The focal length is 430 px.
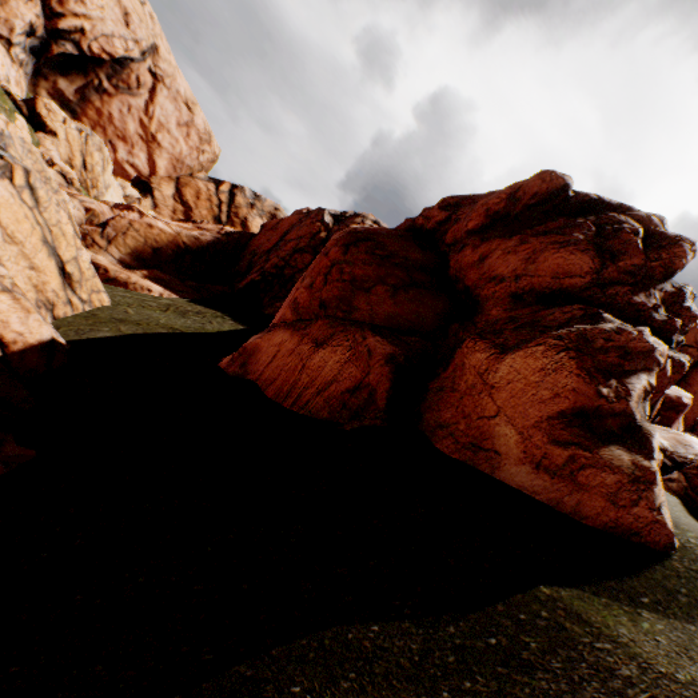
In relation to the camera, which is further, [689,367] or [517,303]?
[689,367]

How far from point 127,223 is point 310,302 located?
910 inches

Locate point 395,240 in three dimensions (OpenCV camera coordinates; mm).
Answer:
(1417, -3308, 13338)

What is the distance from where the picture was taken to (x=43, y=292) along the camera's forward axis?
16710mm

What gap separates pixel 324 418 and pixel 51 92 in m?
55.4

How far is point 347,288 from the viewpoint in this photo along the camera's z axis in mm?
12461

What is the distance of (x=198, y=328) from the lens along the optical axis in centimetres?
2008

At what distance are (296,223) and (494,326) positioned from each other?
2809 centimetres

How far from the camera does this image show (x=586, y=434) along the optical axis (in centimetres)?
639

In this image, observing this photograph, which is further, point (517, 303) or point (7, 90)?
point (7, 90)

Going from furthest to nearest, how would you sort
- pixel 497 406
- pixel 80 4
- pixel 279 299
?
pixel 80 4, pixel 279 299, pixel 497 406

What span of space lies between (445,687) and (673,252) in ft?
30.6

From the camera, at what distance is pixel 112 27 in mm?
45176

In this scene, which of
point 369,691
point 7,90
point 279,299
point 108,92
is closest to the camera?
point 369,691

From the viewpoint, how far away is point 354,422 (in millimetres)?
10115

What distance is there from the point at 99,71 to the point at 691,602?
63119mm

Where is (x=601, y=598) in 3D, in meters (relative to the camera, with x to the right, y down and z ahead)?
(2.62, 2.60, 4.49)

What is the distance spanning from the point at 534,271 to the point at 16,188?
1859 cm

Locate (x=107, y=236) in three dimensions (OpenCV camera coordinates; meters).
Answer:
(-16.35, -7.54, 28.38)

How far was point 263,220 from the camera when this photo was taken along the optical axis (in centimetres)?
6234

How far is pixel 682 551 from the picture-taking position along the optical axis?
5.17 metres

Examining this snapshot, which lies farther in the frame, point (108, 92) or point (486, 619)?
point (108, 92)

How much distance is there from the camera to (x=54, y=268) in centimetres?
1740
